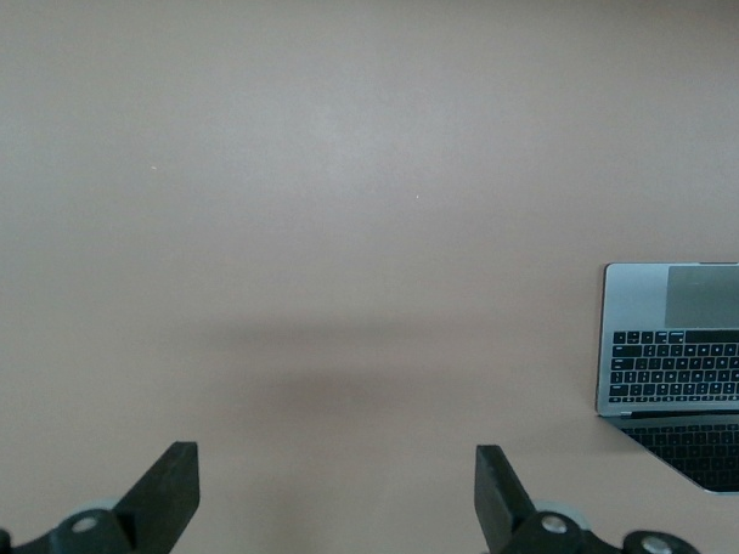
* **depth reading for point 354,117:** 58.1 cm
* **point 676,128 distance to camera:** 60.1 cm
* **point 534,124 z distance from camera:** 59.2 cm
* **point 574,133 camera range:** 59.5 cm
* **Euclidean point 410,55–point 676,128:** 35.5 cm
